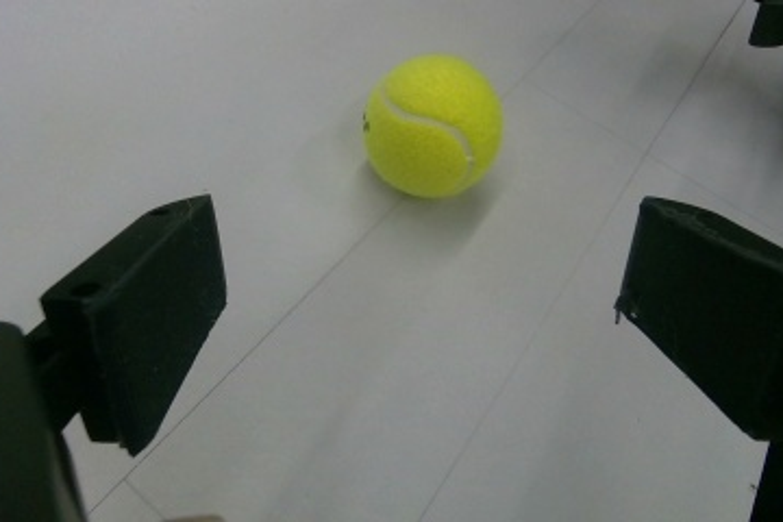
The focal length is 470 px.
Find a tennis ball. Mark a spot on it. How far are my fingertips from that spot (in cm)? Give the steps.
Where the fingertips would meet: at (414, 240), depth ≈ 10.8 cm
Tennis ball: at (433, 112), depth ≈ 19.8 cm
Forward = object depth - fingertip depth = 19.8 - 10.8 = 9.0 cm
Right of the fingertips ≈ 1.2 cm
Down from the fingertips ≈ -5.8 cm
Total distance = √(forward² + right² + down²) = √(9.0² + 1.2² + (-5.8)²) = 10.8 cm
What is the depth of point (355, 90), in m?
0.283
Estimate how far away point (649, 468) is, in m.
0.196
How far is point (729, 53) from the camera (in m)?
0.373
